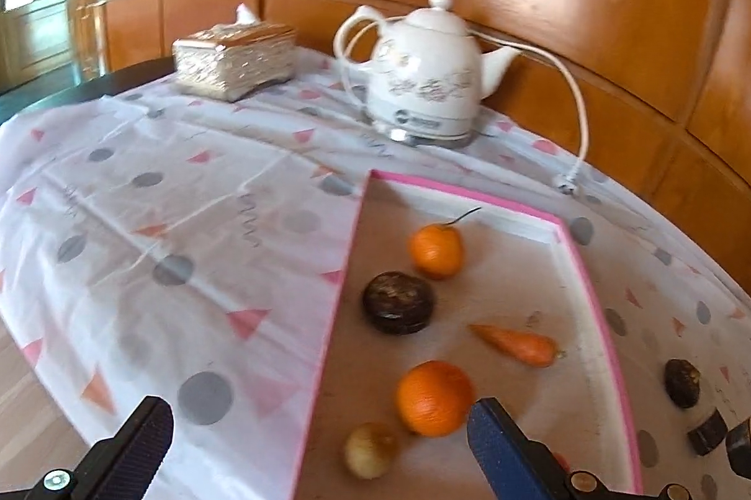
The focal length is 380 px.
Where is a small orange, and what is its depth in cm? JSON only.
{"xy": [434, 397], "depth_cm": 16.6}
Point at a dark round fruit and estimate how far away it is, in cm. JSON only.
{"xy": [400, 302], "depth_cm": 21.9}
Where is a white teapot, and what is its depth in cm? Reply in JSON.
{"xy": [431, 75], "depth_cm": 37.3}
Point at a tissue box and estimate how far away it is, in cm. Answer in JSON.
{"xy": [223, 61], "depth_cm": 44.5}
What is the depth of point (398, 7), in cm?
48.1
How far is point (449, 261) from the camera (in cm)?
25.1
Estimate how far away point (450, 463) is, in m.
0.174
